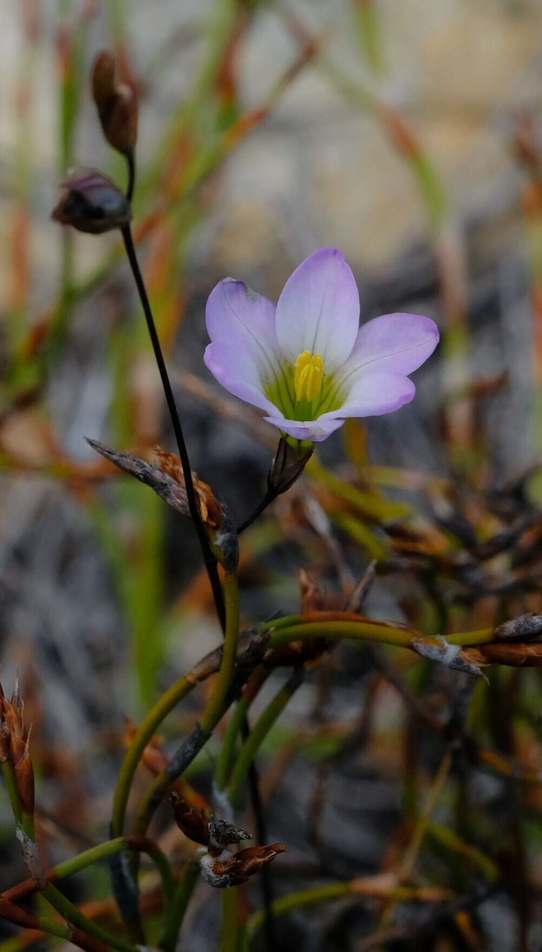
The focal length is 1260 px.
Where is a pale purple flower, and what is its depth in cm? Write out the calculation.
Location: (314, 348)
Edge pixels: (208, 332), (419, 366)
Size in the image = sqrt((419 - 208)^2 + (366 - 332)^2) = 214 px
True size ≈ 2.0 cm
Distance from the camera = focal length * true size / size in the image = 1260 * 2.0 / 214 = 11.8 cm
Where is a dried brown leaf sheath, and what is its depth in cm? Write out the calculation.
Location: (165, 481)
Edge pixels: (86, 439), (223, 515)
Size in the image = sqrt((223 - 86)^2 + (515 - 439)^2) = 157 px
True size ≈ 1.4 cm
Distance from the camera = focal length * true size / size in the image = 1260 * 1.4 / 157 = 11.2 cm
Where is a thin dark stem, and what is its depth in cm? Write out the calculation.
Location: (196, 523)
Edge pixels: (128, 157), (271, 951)
Size in the image = sqrt((271 - 128)^2 + (951 - 157)^2) = 807 px
True size ≈ 7.2 cm
Distance from the camera = focal length * true size / size in the image = 1260 * 7.2 / 807 = 11.2 cm
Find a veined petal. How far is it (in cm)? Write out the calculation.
Location: (319, 309)
Edge pixels: (324, 371), (326, 248)
Size in the image = sqrt((326 - 324)^2 + (371 - 248)^2) = 123 px
True size ≈ 1.2 cm
Distance from the camera = focal length * true size / size in the image = 1260 * 1.2 / 123 = 12.3 cm
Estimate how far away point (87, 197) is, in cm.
10.1
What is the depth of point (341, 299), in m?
0.120
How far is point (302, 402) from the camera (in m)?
0.126
